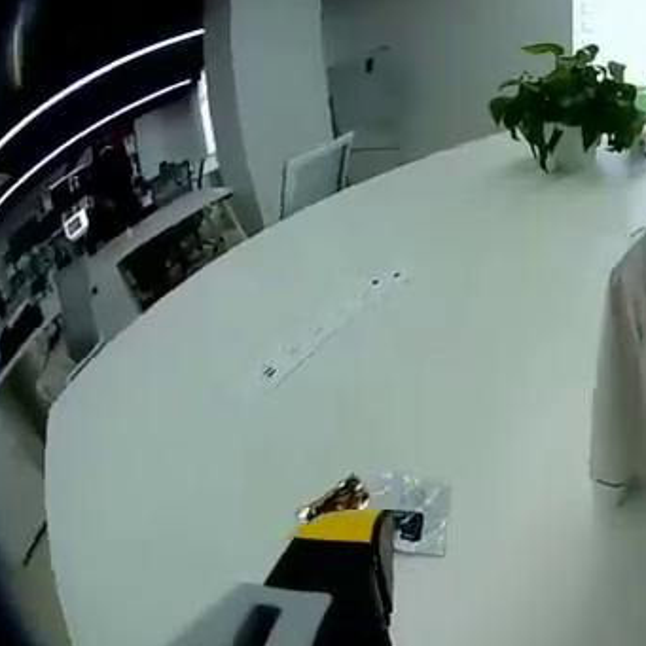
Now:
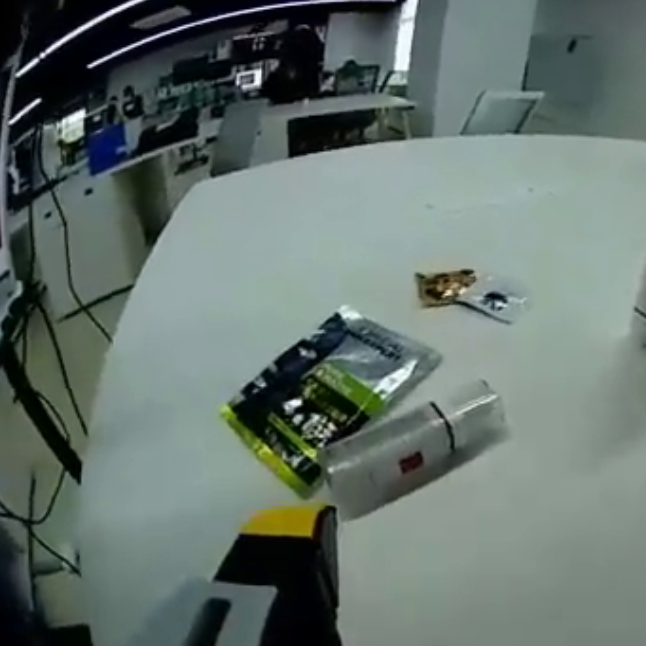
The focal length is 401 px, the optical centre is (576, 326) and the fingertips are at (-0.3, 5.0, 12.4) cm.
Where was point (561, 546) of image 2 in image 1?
out of view
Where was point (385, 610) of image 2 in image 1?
out of view
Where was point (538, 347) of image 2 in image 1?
[494, 575]
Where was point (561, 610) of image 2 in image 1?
out of view
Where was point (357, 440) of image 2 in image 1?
out of view
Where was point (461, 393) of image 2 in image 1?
out of view
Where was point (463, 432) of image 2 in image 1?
out of view
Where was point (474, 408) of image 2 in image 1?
out of view
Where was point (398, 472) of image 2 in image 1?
out of view
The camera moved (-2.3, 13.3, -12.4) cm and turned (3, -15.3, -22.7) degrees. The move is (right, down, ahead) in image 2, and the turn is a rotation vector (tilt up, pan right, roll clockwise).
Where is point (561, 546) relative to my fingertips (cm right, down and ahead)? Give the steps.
In image 1: out of view, so can't triangulate
Estimated depth ≈ 20.3 cm
Right of the camera ≈ -0.8 cm
Down from the camera ≈ 12.5 cm
From the fingertips = (right, down, depth) − fingertips = (-0.8, 12.5, 20.3) − (-0.3, 5.0, 12.4) = (-0.5, 7.5, 7.9) cm
If I closed now, would that point be between the fingertips? no
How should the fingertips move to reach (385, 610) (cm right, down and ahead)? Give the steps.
In image 1: out of view, so can't triangulate
Estimated depth ≈ 15.0 cm
Right of the camera ≈ -9.8 cm
Down from the camera ≈ 14.6 cm
From the fingertips = (right, down, depth) − fingertips = (-9.8, 14.6, 15.0) − (-0.3, 5.0, 12.4) = (-9.5, 9.6, 2.6) cm
If I closed now, would that point be between the fingertips? no
